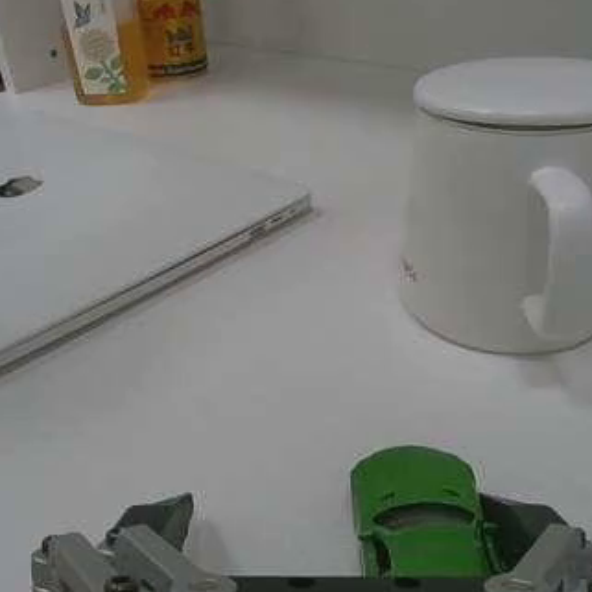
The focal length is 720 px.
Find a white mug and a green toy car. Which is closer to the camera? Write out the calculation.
White mug: pixel (524, 150), depth ≈ 24.1 cm
Green toy car: pixel (423, 526), depth ≈ 19.0 cm
Depths: 19.0 < 24.1
Answer: green toy car
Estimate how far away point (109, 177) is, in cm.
44.0
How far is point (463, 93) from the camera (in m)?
0.26
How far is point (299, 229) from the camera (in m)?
0.39
